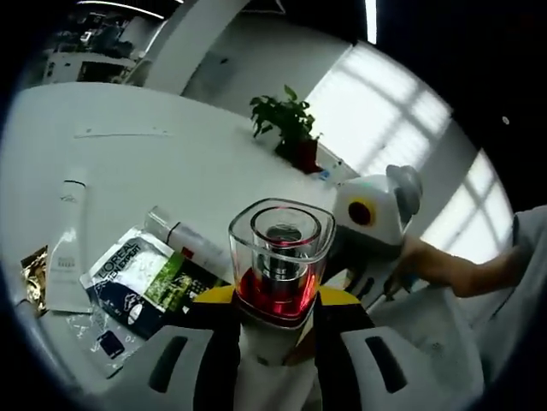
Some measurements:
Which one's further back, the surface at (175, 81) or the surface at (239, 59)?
The surface at (239, 59)
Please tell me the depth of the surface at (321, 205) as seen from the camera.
Around 0.73 m
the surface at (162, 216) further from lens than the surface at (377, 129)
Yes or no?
No
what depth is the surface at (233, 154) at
Around 0.57 m
